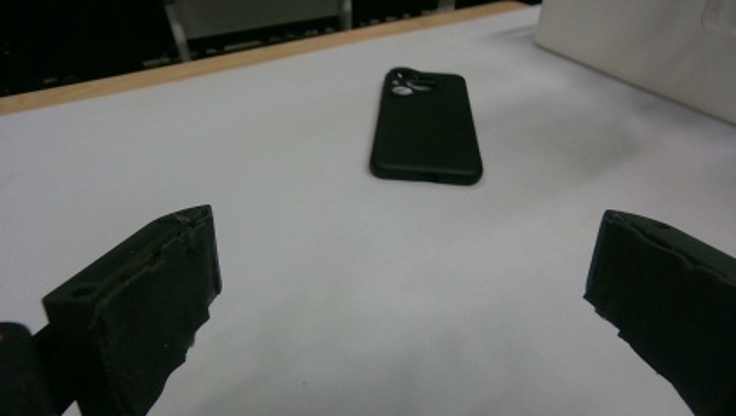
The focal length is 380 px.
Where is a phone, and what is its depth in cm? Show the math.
Location: (427, 129)
Edge pixels: (376, 121), (475, 129)
Apparent size = sqrt((475 - 376)**2 + (129 - 121)**2) = 99 px
Physical size ~ 7.6 cm
Depth = focal length * physical size / apparent size = 380 * 7.6 / 99 = 29.2 cm
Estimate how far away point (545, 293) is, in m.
0.192
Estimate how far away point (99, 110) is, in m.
0.321
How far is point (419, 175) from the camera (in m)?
0.254
